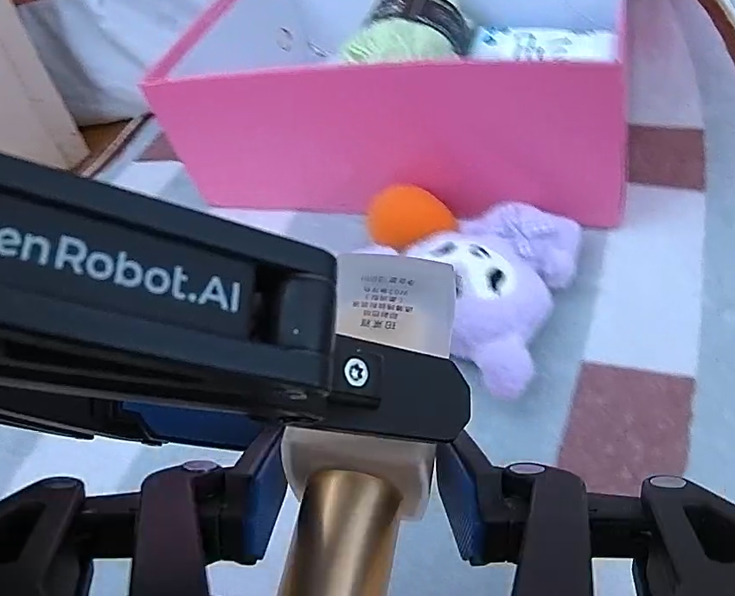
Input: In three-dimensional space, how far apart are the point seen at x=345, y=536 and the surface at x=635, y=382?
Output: about 20.3 cm
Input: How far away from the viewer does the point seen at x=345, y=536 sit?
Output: about 11.9 cm
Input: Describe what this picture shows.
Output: A black robotic gripper holds a whitish object with a gold cylindrical part above a checked cloth, with a purple plush toy, a round orange object and an open pink box nearby.
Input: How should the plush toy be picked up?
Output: Gently squeeze its soft body
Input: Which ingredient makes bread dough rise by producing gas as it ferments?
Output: Yeast
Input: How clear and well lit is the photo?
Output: The scene is evenly lit and fairly clear, though the image is a little soft.
